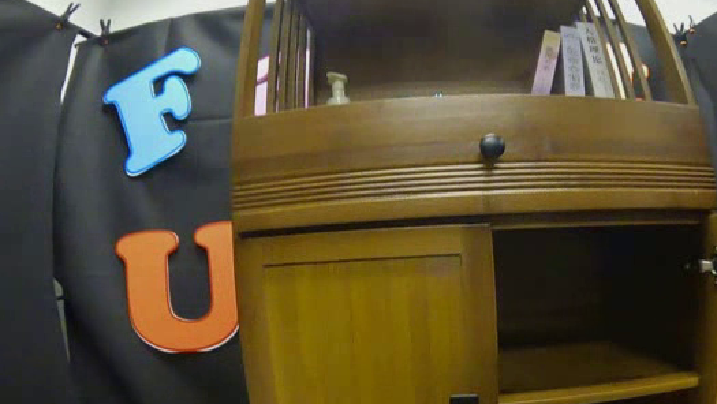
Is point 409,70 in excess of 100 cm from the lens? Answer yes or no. No.
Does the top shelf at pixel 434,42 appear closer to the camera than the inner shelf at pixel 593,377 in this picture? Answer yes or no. No.
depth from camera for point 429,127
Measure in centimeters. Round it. Roughly 44 cm from the viewpoint.
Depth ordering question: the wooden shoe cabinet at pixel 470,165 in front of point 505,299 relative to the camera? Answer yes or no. Yes.
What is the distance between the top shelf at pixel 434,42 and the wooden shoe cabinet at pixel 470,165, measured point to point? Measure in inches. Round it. The distance is about 20 in.
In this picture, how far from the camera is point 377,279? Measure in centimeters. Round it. Looks like 41 cm.
